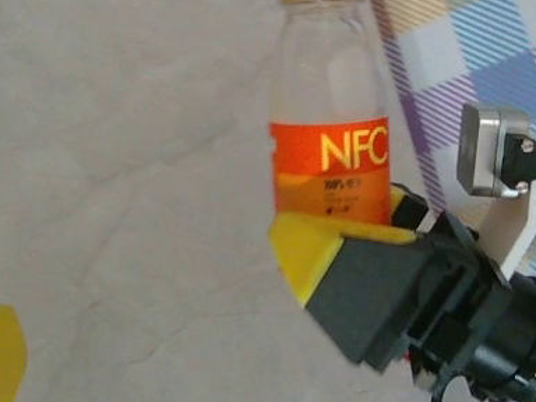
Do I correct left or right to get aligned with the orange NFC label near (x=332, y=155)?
right
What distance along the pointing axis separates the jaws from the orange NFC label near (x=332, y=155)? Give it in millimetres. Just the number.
144
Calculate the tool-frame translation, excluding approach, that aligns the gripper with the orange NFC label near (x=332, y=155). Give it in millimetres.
right 18, down 46
